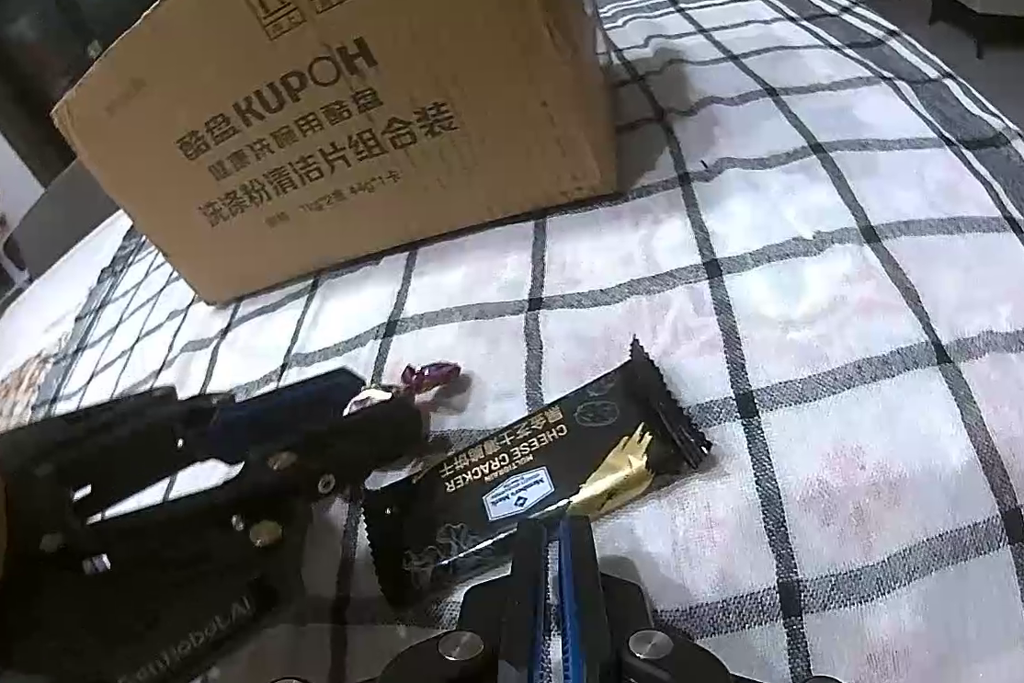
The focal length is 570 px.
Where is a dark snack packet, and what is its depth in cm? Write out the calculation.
Pixel: (616, 435)
Endpoints: (376, 569), (675, 399)
Span in pixels = √((675 − 376)² + (569 − 399)²) = 344 px
Actual span ≈ 9.1 cm
Distance from the camera = focal length × actual span ÷ span in pixels = 570 × 9.1 ÷ 344 = 15.1 cm
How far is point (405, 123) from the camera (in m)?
0.18
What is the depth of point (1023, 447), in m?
0.11
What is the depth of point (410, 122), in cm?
18.5
